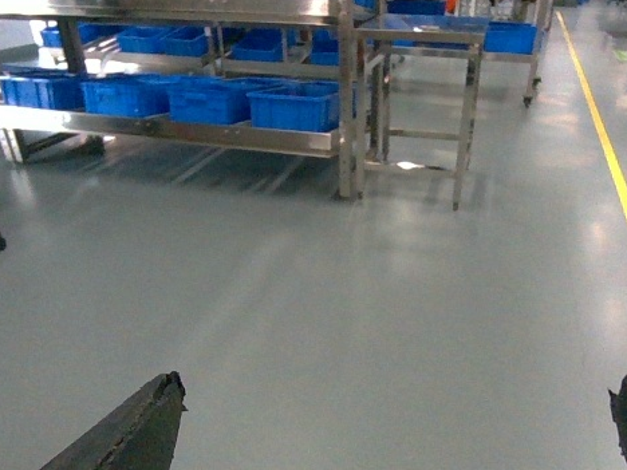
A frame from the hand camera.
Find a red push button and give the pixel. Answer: Red push button not visible
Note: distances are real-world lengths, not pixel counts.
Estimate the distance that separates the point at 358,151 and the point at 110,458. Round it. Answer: 8 feet
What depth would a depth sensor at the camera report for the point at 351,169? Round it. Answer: 8 feet
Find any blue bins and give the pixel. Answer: 291,107
